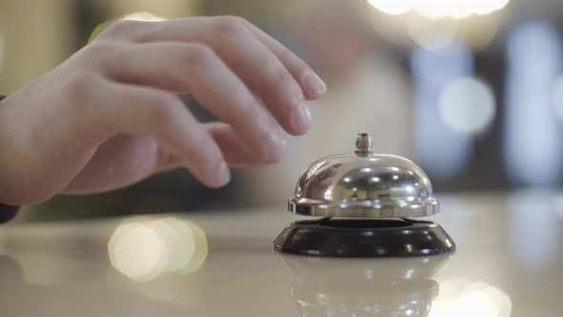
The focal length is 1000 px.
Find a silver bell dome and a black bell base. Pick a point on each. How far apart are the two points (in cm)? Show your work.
Silver bell dome: at (364, 185), depth ≈ 46.9 cm
Black bell base: at (364, 238), depth ≈ 47.1 cm
Offset in the image plane ≈ 2.5 cm
Depth offset = 47.1 - 46.9 = 0.2 cm
Total distance = sqrt(offset in the image plane^2 + depth offset^2) = sqrt(2.5^2 + 0.2^2) = 2.5 cm
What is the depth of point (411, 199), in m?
0.474
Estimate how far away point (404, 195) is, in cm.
47.3
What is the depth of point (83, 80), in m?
0.463
